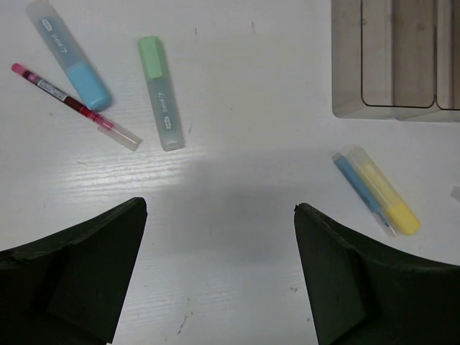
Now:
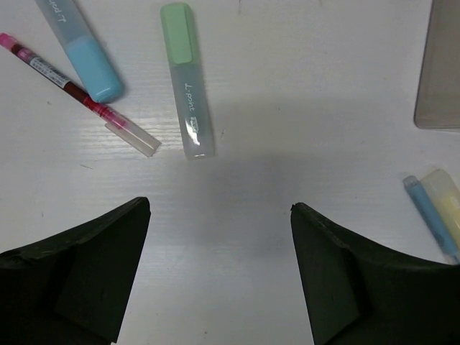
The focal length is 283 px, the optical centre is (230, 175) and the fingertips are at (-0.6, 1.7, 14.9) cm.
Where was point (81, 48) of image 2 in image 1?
[78, 70]
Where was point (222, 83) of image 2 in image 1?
[187, 92]
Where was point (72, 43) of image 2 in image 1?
[72, 67]
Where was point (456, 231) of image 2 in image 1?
[375, 192]
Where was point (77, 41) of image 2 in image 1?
[76, 65]
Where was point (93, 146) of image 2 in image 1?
[87, 146]
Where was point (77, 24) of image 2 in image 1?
[75, 53]
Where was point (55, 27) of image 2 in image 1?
[58, 56]
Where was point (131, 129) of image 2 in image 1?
[118, 130]
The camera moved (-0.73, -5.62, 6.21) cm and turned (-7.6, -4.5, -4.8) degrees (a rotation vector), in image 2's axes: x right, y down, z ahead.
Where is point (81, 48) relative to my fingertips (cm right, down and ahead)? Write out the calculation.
Match in image 1: (78, 70)
Lens distortion: small
Corrected for the turn = (78, 70) rotated by (7.6, 4.5, 4.8) degrees = (108, 18)
Parallax in y = 18 - 48 = -30 px
Pixels from centre = 18 - 175 = -157 px
Depth = (focal length · move down - pixels from centre · move ahead) / parallax = (283 · (-5.62) - (-157) · 6.21) / (-30) = (-1590.46 - (-974.97)) / (-30) = -615.49 / (-30) = 20.5 cm
Right of the camera = (x - centre x) · depth / focal length = (81 - 230) · 20.5 / 283 = -10.8 cm
Down from the camera = (y - centre y) · depth / focal length = (48 - 175) · 20.5 / 283 = -9.2 cm
From the fingertips = (right, down, depth) - fingertips = (-10.8, -9.2, 20.5) - (-0.6, 1.7, 14.9) = (-10.2, -10.9, 5.6) cm
Between the fingers? no
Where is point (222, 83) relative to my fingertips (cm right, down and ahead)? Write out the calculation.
Match in image 1: (187, 92)
Lens distortion: small
Corrected for the turn = (187, 92) rotated by (7.6, 4.5, 4.8) degrees = (217, 48)
Parallax in y = 48 - 83 = -35 px
Pixels from centre = 48 - 175 = -127 px
Depth = (focal length · move down - pixels from centre · move ahead) / parallax = (283 · (-5.62) - (-127) · 6.21) / (-35) = (-1590.46 - (-788.67)) / (-35) = -801.79 / (-35) = 22.9 cm
Right of the camera = (x - centre x) · depth / focal length = (222 - 230) · 22.9 / 283 = -0.6 cm
Down from the camera = (y - centre y) · depth / focal length = (83 - 175) · 22.9 / 283 = -7.4 cm
From the fingertips = (right, down, depth) - fingertips = (-0.6, -7.4, 22.9) - (-0.6, 1.7, 14.9) = (0.0, -9.1, 8.0) cm
Between the fingers? no
